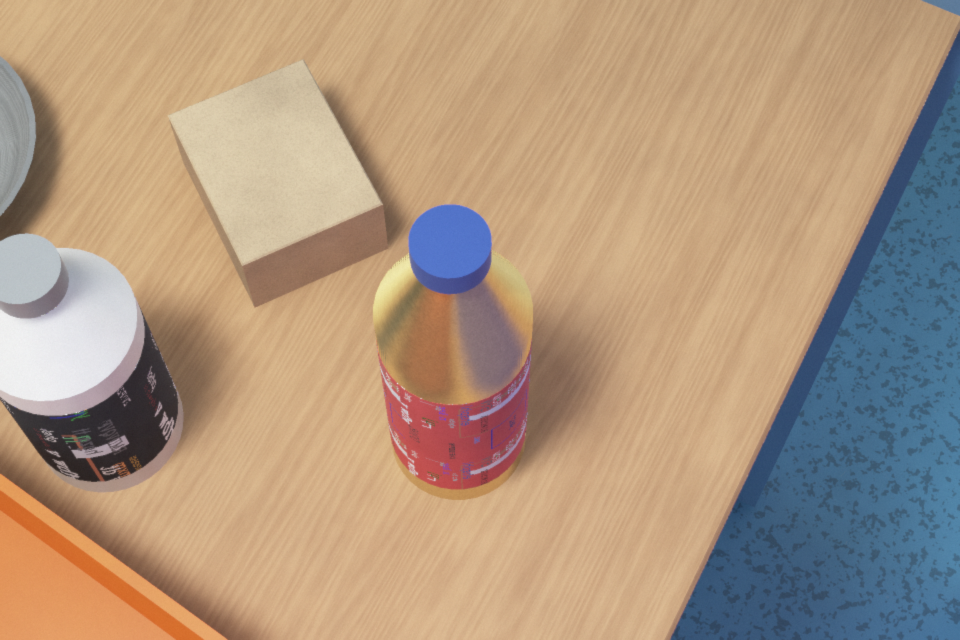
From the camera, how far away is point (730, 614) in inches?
60.53

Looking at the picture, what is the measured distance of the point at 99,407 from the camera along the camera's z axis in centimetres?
66.6

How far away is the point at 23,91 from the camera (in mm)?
801

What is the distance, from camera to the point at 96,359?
0.645 meters

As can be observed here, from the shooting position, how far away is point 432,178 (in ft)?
2.682

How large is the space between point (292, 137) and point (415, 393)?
0.189 metres

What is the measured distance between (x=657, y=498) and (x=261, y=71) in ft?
0.999

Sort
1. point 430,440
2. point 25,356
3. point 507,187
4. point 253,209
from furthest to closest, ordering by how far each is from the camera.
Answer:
point 507,187
point 253,209
point 430,440
point 25,356

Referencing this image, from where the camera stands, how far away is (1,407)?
766mm

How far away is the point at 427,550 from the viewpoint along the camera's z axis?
2.413 feet

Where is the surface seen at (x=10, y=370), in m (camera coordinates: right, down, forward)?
(-0.186, 0.020, 0.641)

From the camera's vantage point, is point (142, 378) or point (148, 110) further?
point (148, 110)

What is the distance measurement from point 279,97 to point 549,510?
0.777 feet

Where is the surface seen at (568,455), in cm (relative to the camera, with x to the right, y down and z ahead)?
(4.1, 6.3, 75.5)

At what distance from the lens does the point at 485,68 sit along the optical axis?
84.5cm

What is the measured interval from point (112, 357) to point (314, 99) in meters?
0.192

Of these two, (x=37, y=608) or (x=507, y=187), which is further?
(x=507, y=187)
